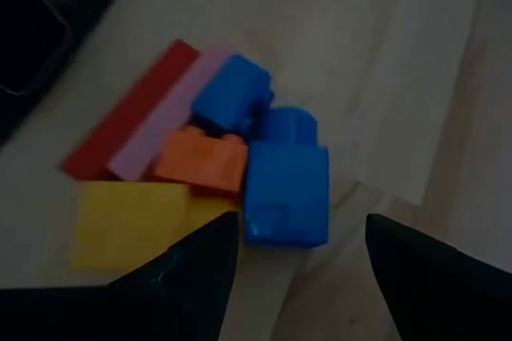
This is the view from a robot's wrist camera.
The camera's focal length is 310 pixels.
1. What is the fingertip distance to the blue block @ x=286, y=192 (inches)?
Approx. 0.5 inches
